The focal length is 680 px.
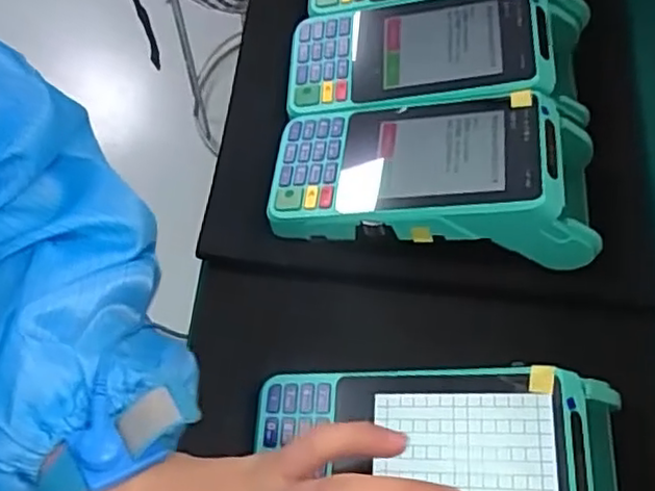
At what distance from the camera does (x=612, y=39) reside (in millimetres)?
458

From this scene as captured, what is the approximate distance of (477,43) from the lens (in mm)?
370

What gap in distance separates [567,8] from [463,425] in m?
0.250

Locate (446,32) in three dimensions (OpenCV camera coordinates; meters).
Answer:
(0.066, -0.119, 0.381)

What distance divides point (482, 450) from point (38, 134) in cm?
25.2

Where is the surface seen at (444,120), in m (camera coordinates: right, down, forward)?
(0.062, -0.067, 0.362)

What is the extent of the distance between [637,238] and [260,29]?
0.842ft

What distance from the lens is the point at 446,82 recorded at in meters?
0.361

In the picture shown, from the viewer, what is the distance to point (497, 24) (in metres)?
0.372

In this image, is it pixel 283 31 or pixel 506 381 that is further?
pixel 283 31

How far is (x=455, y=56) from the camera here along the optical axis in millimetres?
372

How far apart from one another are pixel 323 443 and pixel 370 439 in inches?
0.71

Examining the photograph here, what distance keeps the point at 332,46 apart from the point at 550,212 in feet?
0.543

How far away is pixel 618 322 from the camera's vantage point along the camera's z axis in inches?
14.51

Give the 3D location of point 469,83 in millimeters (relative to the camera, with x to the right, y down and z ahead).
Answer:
(75, -85, 359)

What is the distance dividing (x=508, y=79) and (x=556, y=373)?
153 millimetres

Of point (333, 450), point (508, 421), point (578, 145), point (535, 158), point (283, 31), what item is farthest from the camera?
point (283, 31)

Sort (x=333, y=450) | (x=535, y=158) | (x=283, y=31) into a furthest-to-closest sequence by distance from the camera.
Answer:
(x=283, y=31)
(x=535, y=158)
(x=333, y=450)

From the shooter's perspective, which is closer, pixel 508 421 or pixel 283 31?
pixel 508 421

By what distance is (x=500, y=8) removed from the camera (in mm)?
380

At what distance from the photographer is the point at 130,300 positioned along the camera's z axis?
33.7 cm

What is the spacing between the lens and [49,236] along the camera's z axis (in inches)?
12.72

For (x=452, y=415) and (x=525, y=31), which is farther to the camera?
(x=525, y=31)
